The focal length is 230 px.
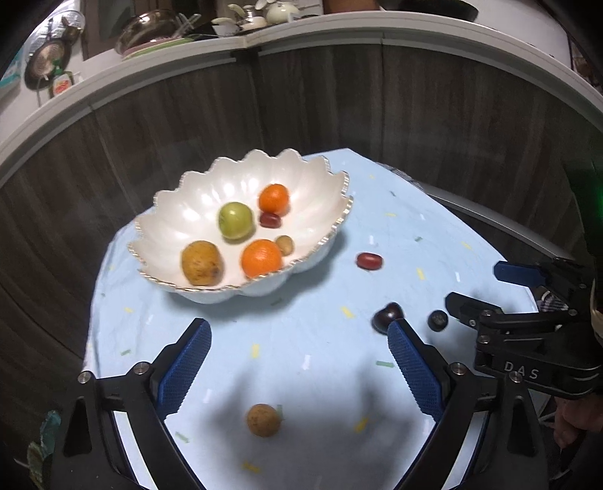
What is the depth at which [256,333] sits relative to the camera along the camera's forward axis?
0.21 metres

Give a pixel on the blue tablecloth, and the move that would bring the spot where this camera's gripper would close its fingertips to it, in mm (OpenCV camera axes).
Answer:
[302, 339], offset (3, 41, 72)

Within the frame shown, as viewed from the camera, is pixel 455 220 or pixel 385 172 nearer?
pixel 455 220

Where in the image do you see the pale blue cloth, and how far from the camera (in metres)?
(324, 339), 0.200 metres

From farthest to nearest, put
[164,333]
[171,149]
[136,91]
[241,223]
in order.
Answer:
[171,149], [136,91], [241,223], [164,333]

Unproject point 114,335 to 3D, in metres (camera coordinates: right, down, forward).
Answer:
(-0.228, 0.098, 0.208)

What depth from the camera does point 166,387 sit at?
0.200 ft

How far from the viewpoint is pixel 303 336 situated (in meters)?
0.20

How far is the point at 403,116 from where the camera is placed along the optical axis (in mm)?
381

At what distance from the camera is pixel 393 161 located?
1.531 feet

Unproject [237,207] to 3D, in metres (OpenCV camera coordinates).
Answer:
(-0.077, -0.060, 0.277)

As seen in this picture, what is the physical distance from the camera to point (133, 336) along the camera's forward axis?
20.9 centimetres

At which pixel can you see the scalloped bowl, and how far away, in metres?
[181,211], 0.323 metres

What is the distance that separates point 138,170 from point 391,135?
0.56m

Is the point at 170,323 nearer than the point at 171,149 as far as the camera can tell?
Yes

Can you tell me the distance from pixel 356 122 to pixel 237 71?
361mm

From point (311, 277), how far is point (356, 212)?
132 mm

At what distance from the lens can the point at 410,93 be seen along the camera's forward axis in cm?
33.5

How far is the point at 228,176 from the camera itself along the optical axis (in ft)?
1.18

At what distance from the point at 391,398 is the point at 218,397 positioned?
146mm
